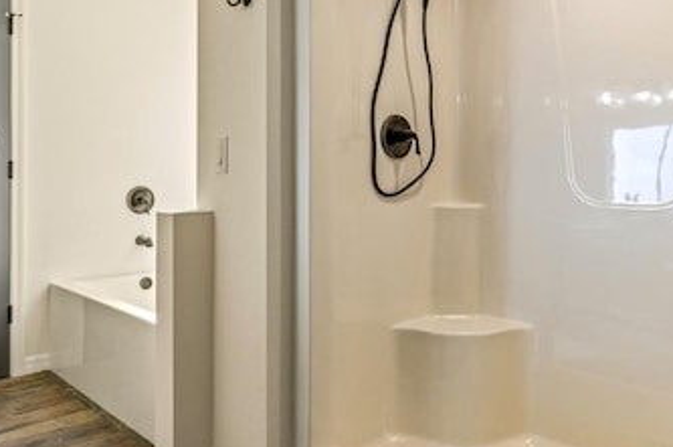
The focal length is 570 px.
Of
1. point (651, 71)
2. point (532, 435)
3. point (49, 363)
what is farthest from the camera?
point (49, 363)

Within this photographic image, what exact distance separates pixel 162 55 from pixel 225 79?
1.74m

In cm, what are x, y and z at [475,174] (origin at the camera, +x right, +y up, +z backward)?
(58, 20, -231)

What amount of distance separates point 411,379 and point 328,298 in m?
0.54

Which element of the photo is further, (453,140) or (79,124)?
(79,124)

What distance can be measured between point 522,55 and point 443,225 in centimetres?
73

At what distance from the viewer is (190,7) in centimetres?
356

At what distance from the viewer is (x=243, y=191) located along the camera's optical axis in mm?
1900

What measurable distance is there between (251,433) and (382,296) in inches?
25.1

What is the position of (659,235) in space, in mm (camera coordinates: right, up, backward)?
(1063, -37, -1838)

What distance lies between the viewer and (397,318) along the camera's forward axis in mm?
2176

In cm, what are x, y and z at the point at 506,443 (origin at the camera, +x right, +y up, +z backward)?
(63, -81, -214)

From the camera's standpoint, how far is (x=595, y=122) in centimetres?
195

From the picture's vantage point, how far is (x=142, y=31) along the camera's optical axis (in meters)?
3.37

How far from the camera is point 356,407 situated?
6.65 ft

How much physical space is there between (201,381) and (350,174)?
0.89m

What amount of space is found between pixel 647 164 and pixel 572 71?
1.40 feet

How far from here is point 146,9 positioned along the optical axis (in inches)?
133

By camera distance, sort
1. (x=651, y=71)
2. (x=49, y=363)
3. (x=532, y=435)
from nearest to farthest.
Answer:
(x=651, y=71) → (x=532, y=435) → (x=49, y=363)

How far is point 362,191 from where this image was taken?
2.01 metres

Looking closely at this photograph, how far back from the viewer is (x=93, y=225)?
329cm

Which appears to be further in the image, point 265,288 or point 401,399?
point 401,399

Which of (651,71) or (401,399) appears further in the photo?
(401,399)
